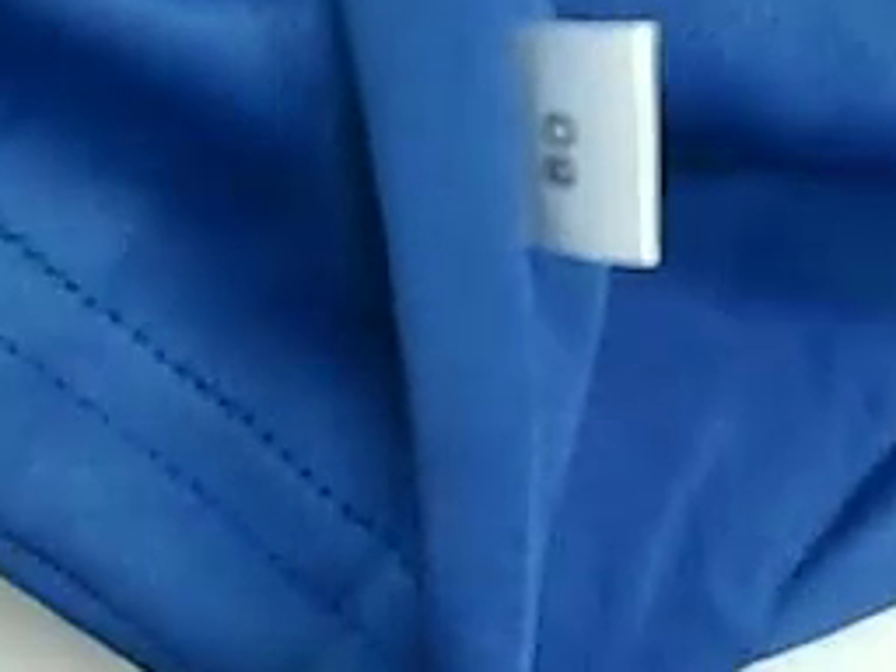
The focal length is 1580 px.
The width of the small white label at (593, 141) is 0.4 inches.
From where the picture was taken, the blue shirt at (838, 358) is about 6.2 inches away.
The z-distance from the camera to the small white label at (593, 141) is 5.5 inches.
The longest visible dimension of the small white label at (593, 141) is 0.8 inches.
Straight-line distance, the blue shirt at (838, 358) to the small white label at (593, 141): 1.4 inches.
